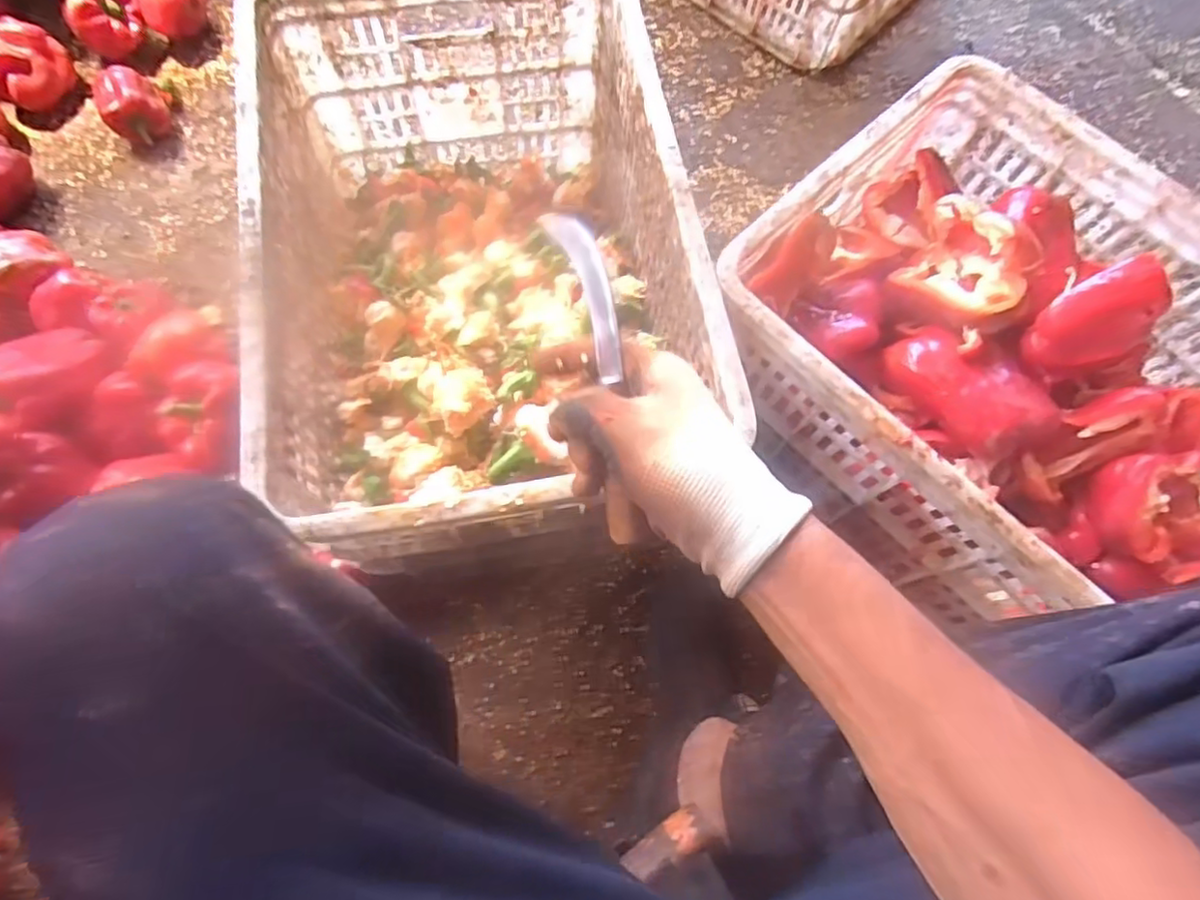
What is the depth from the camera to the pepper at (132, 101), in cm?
89.1
